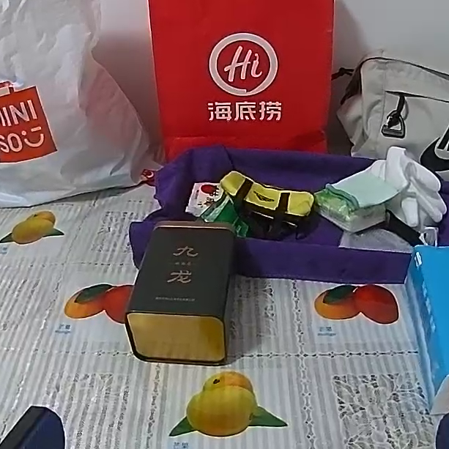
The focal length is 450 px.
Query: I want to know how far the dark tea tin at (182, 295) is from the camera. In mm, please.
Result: That's 347 millimeters.
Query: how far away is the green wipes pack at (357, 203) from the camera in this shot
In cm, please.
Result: The camera is 46.3 centimeters from the green wipes pack at (357, 203).
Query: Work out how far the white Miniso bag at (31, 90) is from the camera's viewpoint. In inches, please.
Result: 16.7 inches from the camera.
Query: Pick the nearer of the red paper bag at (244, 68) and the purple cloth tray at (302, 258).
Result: It looks like the purple cloth tray is nearer.
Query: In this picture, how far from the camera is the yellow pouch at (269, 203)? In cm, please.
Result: That's 50.1 centimeters.
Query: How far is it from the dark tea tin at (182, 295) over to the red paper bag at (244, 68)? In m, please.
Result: About 0.329 meters apart.
